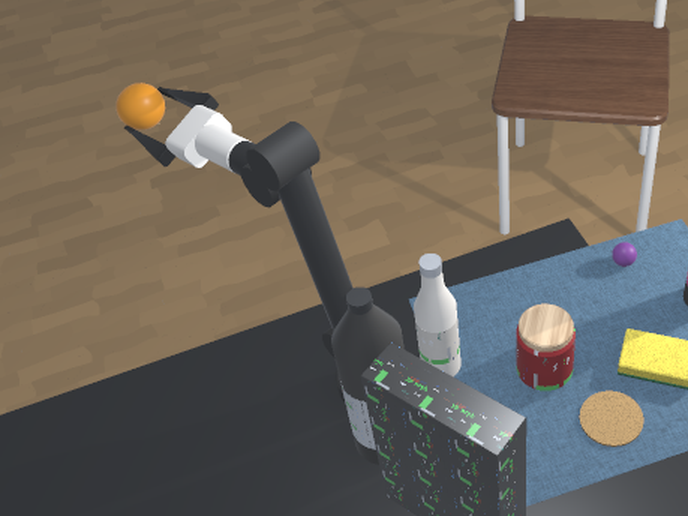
Q: From this vantage point, how far off is the sponge near (658,359)? (in feet) Round it. Number only.
A: 4
Q: At what distance from the camera does the box near (448,453) appear? (in feet) Round it. Number only.
A: 4
Q: Which is closer to where the photo was taken from, the surface at (231,144) or the surface at (477,434)?
A: surface at (477,434)
Q: Is the coaster near (610,419) less than 3 ft away from where the picture was taken? Reply YES or NO.
A: NO
